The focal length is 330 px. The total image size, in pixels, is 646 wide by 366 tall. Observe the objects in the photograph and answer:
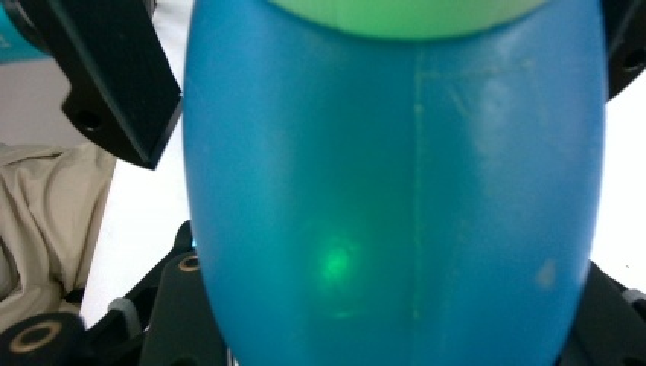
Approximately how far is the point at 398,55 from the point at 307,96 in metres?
0.013

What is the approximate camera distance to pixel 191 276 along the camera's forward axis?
0.071 m

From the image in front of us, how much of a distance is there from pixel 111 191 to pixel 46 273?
0.666 ft

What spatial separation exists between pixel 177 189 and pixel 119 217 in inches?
1.71

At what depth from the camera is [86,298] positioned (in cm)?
21.5

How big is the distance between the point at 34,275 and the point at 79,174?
0.112 m

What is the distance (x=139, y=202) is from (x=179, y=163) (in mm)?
39

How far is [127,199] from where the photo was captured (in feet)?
0.793

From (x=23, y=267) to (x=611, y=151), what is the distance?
54.9 centimetres

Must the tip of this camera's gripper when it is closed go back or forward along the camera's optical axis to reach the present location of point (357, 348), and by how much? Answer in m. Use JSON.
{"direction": "back", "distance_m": 0.066}

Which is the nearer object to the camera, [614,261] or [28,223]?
[614,261]

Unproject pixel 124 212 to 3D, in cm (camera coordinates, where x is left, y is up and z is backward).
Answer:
(14.3, -2.2, -23.7)

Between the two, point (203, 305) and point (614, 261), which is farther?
point (614, 261)

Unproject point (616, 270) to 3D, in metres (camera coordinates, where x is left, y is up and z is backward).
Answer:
(-0.199, -0.060, -0.223)

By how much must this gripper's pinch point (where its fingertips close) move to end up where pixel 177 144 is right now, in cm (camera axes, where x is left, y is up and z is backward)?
(12.4, 3.7, -15.0)

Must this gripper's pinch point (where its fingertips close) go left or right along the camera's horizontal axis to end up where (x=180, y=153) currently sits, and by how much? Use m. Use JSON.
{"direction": "left", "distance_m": 0.120}

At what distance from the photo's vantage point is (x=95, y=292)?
0.216 metres

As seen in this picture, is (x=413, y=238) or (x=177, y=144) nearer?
(x=413, y=238)

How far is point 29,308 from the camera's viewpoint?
336 mm

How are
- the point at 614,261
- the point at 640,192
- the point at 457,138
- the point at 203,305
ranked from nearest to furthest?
1. the point at 457,138
2. the point at 203,305
3. the point at 614,261
4. the point at 640,192

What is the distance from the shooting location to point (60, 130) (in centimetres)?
93.1

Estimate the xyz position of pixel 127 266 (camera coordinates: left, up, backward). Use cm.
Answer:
(13.2, -5.6, -22.3)

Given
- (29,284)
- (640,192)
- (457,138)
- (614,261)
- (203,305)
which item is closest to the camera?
(457,138)

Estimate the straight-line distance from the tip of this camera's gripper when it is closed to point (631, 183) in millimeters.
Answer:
263

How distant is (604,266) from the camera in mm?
224

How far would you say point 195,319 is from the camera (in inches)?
2.40

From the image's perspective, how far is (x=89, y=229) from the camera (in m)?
0.365
